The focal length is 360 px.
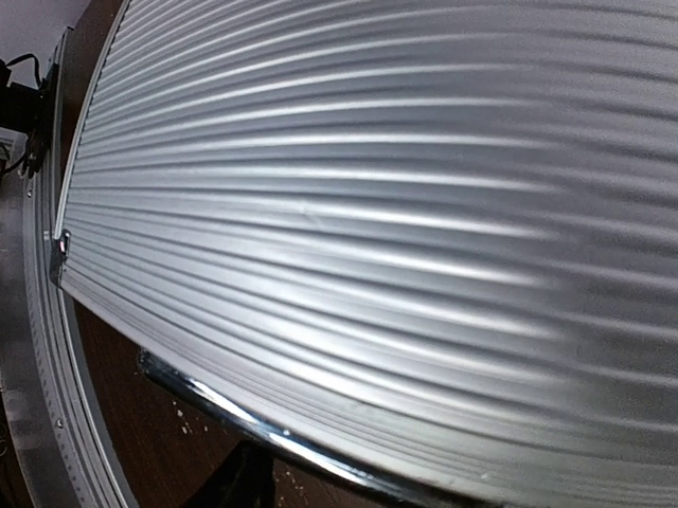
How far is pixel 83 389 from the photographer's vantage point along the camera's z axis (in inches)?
8.28

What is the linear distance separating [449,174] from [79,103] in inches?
15.04

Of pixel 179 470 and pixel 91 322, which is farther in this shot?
pixel 91 322

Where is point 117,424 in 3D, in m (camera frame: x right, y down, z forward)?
(-0.147, 0.112, 0.182)

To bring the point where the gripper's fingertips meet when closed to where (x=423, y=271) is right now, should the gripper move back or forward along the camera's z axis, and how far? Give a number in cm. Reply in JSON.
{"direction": "back", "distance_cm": 3.7}

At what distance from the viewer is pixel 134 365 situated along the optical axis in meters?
0.171

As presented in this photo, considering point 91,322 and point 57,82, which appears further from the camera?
point 57,82

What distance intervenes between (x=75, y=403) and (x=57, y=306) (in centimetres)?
8.6

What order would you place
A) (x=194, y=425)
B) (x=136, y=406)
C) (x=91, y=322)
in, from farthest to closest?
(x=91, y=322)
(x=136, y=406)
(x=194, y=425)

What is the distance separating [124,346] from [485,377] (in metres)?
0.200

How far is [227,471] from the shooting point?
6.6cm

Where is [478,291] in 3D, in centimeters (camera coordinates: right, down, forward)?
(2.1, 0.6, 5.2)

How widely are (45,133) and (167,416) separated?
1.262 ft

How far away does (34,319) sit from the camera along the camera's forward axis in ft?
0.921

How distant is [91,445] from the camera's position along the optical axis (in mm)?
204

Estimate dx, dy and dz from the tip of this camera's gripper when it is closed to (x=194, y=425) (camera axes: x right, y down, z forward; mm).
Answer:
(-71, 26, 51)

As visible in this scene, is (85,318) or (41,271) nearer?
(85,318)

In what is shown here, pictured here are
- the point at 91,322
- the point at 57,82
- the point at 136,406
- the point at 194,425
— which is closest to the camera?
the point at 194,425

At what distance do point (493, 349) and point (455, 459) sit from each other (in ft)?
0.065

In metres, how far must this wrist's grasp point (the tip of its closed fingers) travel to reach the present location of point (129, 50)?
0.146

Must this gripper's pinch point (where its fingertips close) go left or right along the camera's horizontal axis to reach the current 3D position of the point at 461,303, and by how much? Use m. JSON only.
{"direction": "right", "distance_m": 0.016}

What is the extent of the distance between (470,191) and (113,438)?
0.258m

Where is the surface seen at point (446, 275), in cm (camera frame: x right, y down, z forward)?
(1.6, 0.4, 5.4)

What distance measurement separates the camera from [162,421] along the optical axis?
156 millimetres

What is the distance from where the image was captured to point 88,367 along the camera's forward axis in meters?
0.206

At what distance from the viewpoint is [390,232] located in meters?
0.057

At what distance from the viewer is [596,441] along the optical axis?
0.138 feet
